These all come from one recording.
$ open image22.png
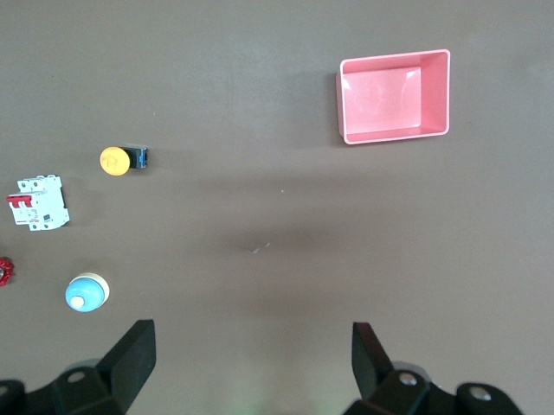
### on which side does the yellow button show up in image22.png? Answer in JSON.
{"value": "left"}

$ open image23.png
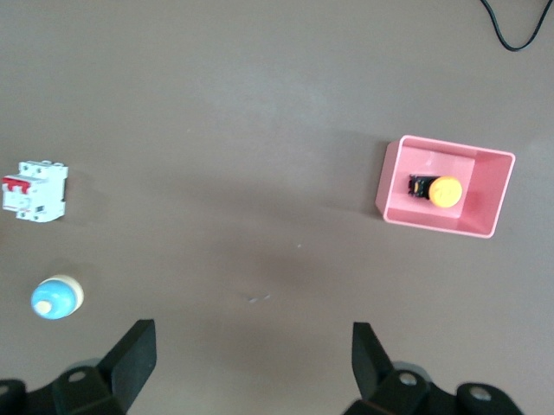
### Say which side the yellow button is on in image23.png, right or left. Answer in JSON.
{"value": "right"}

